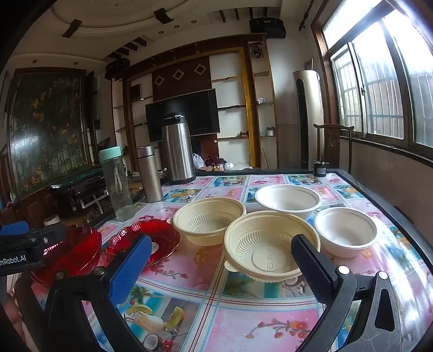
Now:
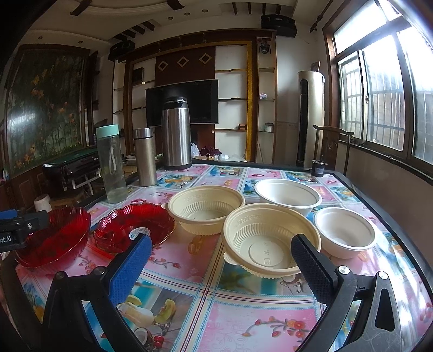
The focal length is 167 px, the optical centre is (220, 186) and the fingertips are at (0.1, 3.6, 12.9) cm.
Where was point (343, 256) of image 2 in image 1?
[346, 255]
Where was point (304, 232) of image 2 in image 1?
[304, 233]
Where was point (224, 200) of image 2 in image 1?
[227, 211]
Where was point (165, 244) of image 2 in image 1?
[172, 256]
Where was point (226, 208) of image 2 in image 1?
[229, 217]
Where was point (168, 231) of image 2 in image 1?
[174, 244]
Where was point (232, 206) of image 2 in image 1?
[234, 215]
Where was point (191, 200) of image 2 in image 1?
[195, 213]
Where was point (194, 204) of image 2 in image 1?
[198, 216]
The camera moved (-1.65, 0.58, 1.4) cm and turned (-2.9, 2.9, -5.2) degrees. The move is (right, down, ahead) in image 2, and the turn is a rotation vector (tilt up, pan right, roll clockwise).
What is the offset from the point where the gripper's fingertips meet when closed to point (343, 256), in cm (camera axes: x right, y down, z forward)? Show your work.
Match in image 1: (346, 255)
Lens distortion: too large to triangulate
Depth by eye ≈ 19.2 cm
Right of the camera ≈ 19.3 cm
Down from the camera ≈ 11.1 cm
Offset = (right, down, depth) - fingertips = (19.3, 11.1, 19.2) - (0.1, 3.6, 12.9) = (19.2, 7.5, 6.3) cm
Between the fingers? no
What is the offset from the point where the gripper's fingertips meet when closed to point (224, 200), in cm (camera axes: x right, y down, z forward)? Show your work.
Match in image 1: (227, 211)
Lens distortion: small
Corrected for the turn = (227, 211) rotated by (2.9, -2.9, 5.2) degrees = (217, 203)
Shift in x = 217 - 224 = -7 px, too small to triangulate
Depth by eye ≈ 37.6 cm
Right of the camera = (x - centre x) · depth / focal length = (224 - 220) · 37.6 / 167 = 0.9 cm
Down from the camera = (y - centre y) · depth / focal length = (200 - 186) · 37.6 / 167 = 3.2 cm
Offset = (right, down, depth) - fingertips = (0.9, 3.2, 37.6) - (0.1, 3.6, 12.9) = (0.8, -0.4, 24.7) cm
Between the fingers? no
